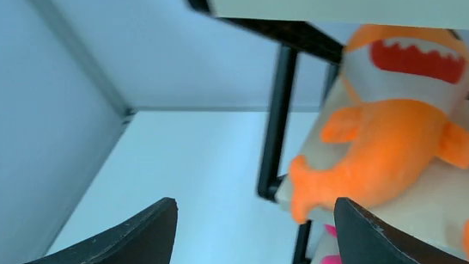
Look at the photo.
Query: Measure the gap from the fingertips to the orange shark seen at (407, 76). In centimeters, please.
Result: 19.5 centimeters
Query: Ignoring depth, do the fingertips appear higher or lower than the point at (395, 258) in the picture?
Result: higher
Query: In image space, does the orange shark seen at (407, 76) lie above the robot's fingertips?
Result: yes
